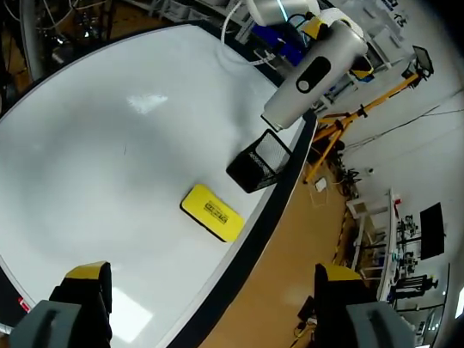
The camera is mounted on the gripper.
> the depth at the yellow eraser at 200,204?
0.295 m
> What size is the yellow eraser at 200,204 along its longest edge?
0.110 m
